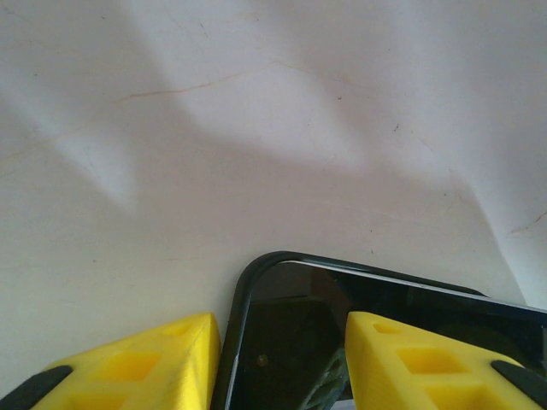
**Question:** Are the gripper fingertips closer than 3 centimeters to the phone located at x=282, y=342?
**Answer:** yes

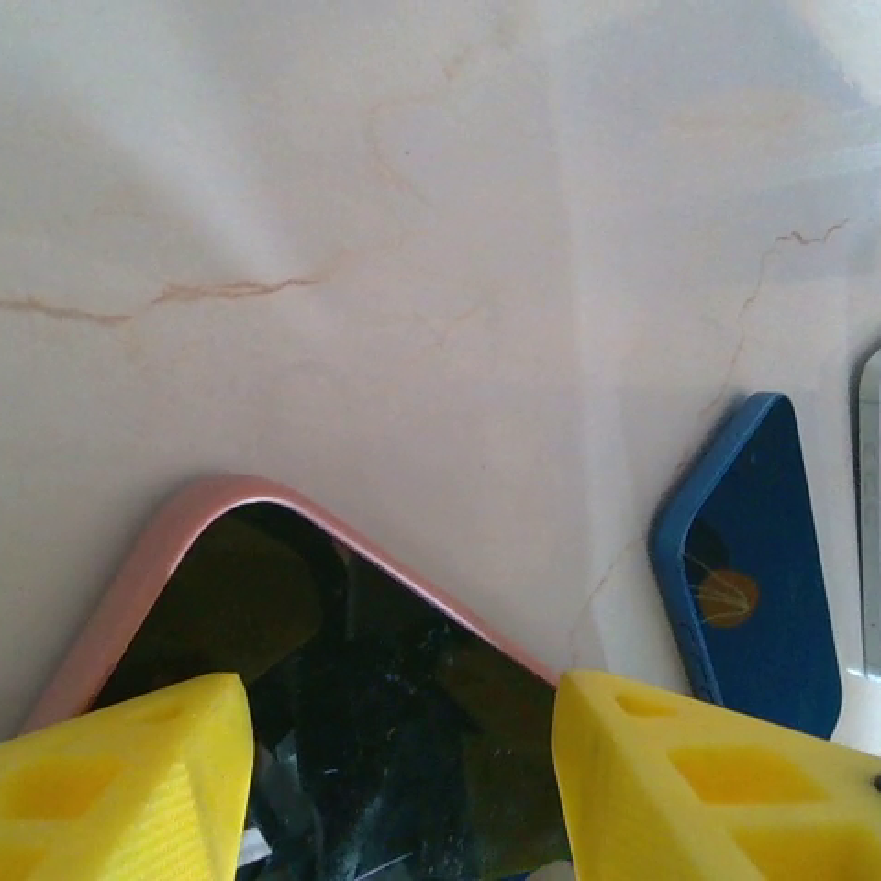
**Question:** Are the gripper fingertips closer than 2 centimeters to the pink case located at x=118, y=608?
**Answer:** no

